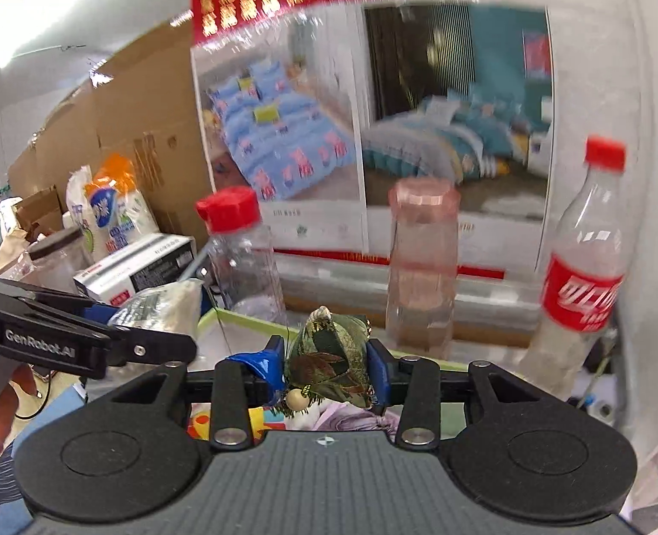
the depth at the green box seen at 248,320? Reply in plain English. It's about 28.1 cm away.
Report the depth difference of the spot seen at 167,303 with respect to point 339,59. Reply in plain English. Approximately -8.8 cm.
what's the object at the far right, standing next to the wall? clear plastic bottle with a red label
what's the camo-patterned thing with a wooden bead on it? a small fabric drawstring pouch
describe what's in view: A gripper holds a small camouflage pouch over a light green bin, with plastic bottles, a cardboard box and pictures of bedding behind it.
